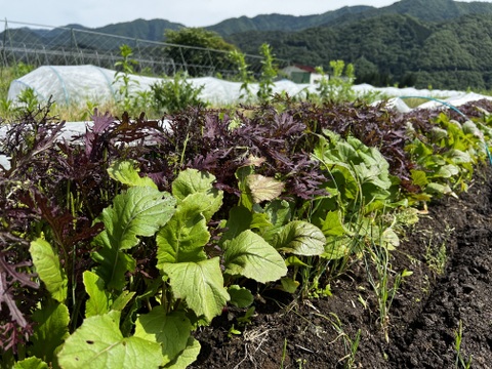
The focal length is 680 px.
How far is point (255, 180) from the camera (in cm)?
128.0
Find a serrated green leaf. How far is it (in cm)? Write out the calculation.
Pixel: (128, 230)
Endpoints: (100, 276), (154, 189)
Apparent size = sqrt((154 - 100)**2 + (276 - 189)**2) = 102 px
Real size ~ 17.7 cm
Distance = focal length * real size / apparent size = 680 * 17.7 / 102 = 118.0 cm
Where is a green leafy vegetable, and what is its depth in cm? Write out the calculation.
Pixel: (49, 269)
Endpoints: (36, 239), (64, 301)
Apparent size = sqrt((64 - 36)**2 + (301 - 239)**2) = 68 px
Real size ~ 11.2 cm
Distance = focal length * real size / apparent size = 680 * 11.2 / 68 = 112.0 cm
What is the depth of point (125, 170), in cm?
120.5
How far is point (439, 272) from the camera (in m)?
1.58
